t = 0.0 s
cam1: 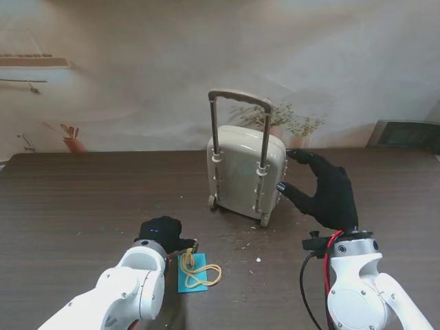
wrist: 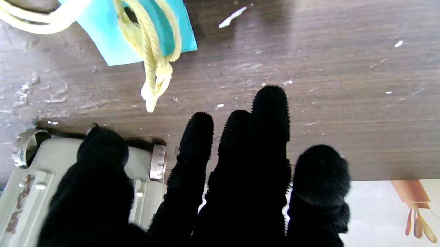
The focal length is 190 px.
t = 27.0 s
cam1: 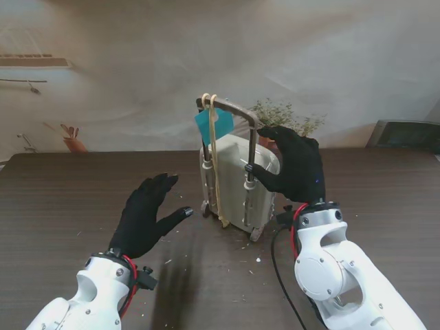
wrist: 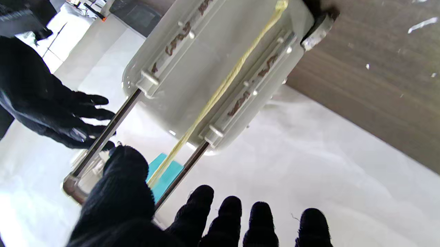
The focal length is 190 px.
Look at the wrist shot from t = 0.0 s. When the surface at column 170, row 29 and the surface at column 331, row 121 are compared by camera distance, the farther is the surface at column 331, row 121.
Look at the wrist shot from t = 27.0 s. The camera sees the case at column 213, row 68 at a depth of eleven inches.
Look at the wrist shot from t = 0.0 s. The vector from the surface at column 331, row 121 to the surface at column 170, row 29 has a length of eight inches.
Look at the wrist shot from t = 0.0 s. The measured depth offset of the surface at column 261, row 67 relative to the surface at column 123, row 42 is one inch.
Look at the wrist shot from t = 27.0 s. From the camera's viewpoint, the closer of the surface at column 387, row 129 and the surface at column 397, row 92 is the surface at column 397, row 92.
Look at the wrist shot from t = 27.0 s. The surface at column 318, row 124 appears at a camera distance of nineteen inches.
